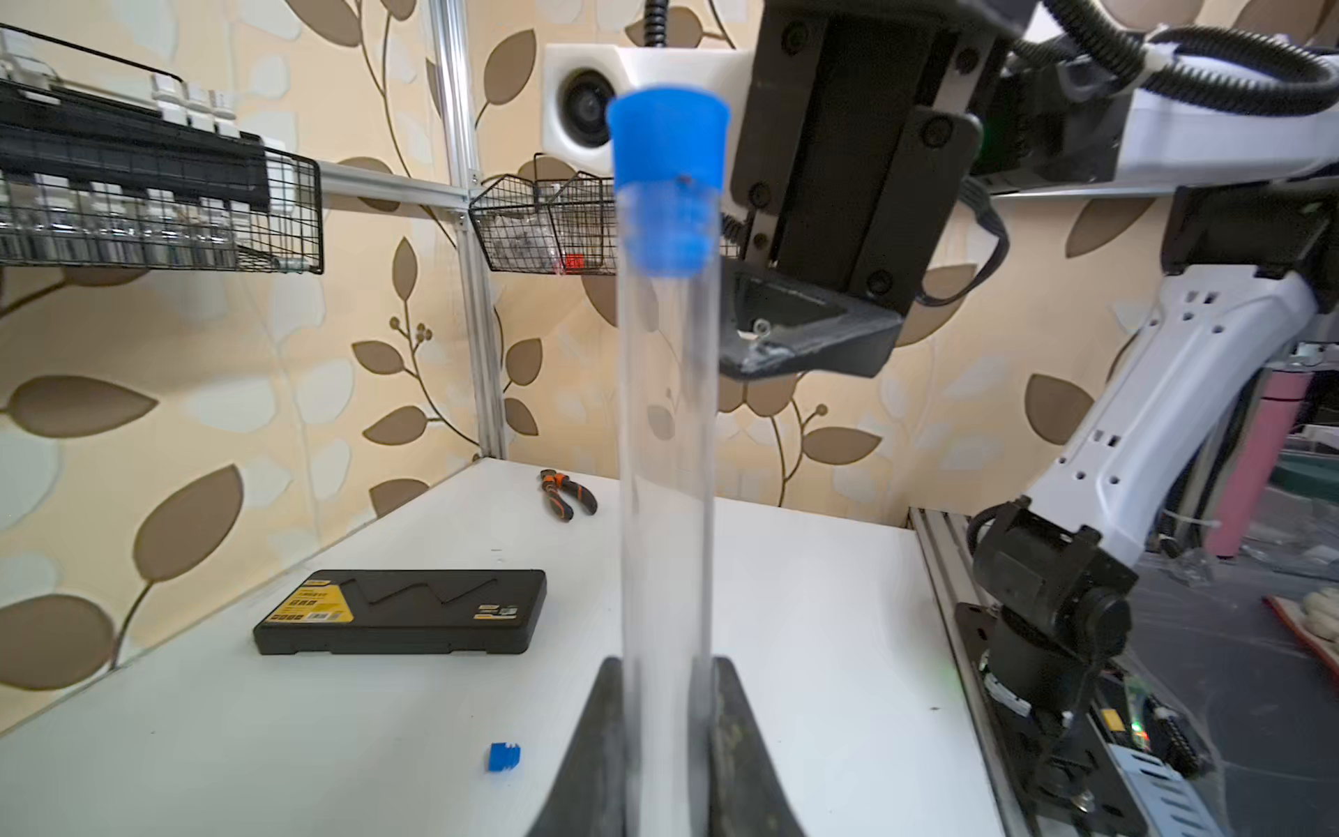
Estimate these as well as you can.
The distance between the camera and the black case at <402, 613> comes out to 43.6 centimetres.
